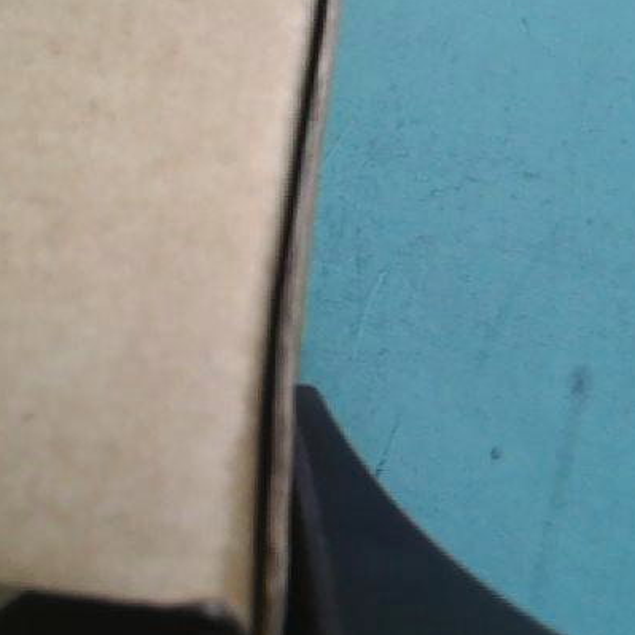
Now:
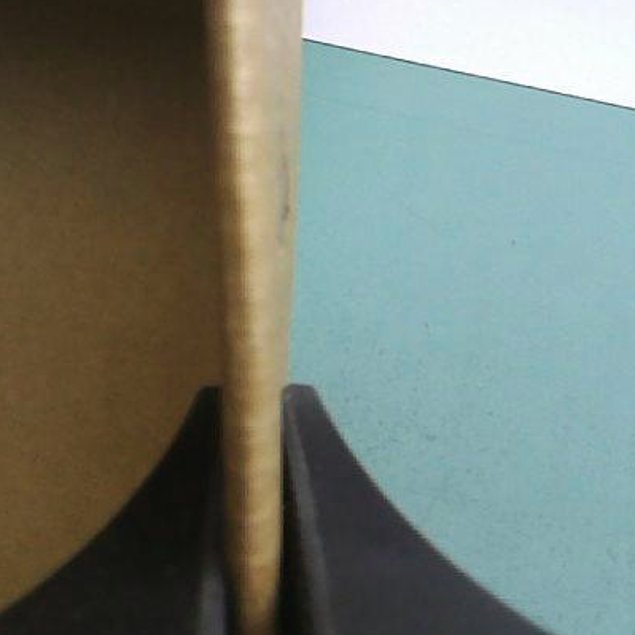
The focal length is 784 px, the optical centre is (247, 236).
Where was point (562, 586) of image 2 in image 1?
out of view
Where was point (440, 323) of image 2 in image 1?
[533, 16]
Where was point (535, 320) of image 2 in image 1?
out of view
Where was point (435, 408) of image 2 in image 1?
[524, 132]
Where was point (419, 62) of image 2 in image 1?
out of view
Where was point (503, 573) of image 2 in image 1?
[633, 362]
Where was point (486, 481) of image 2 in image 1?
[604, 233]
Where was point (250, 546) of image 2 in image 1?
moved
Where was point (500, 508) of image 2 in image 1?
[627, 270]
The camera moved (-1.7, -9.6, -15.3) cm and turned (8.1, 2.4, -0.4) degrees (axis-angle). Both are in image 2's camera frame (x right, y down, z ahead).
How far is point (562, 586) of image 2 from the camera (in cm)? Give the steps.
Same point in image 1: out of view, so can't triangulate
Estimated depth ≈ 41.0 cm
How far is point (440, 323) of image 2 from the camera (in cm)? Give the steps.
Same point in image 1: (533, 16)
Lens distortion: small
Without the rotation = (533, 16) rotated by (-8.1, -2.4, 0.4) degrees = (490, 136)
Disparity in y = 136 - 323 = -187 px
Pixels from centre = 136 - 236 = -100 px
Depth = (focal length × move down - pixels from centre × move ahead) / disparity = (784 × (-9.6) - (-100) × (-15.3)) / (-187) = (-7526.4 - 1530) / (-187) = -9056.4 / (-187) = 48.4 cm
